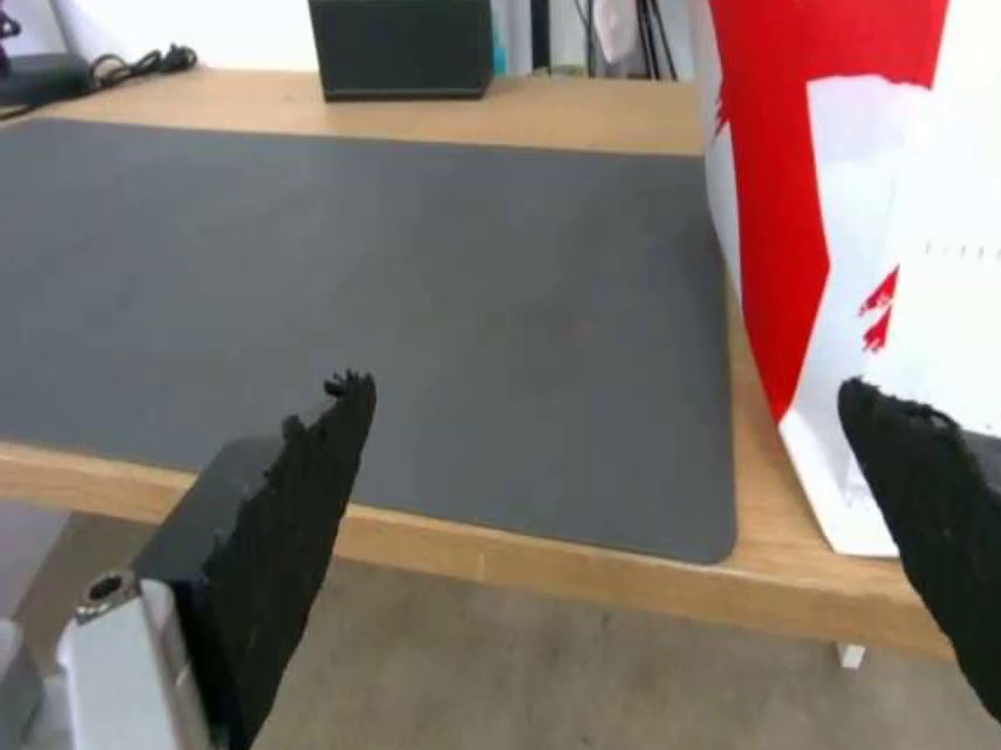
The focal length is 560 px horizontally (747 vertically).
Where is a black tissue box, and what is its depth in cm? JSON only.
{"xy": [401, 38], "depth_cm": 68.6}
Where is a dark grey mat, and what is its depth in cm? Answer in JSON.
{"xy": [352, 266], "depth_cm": 41.4}
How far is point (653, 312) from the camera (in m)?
0.371
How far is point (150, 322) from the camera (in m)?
0.363
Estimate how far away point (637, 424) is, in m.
0.298
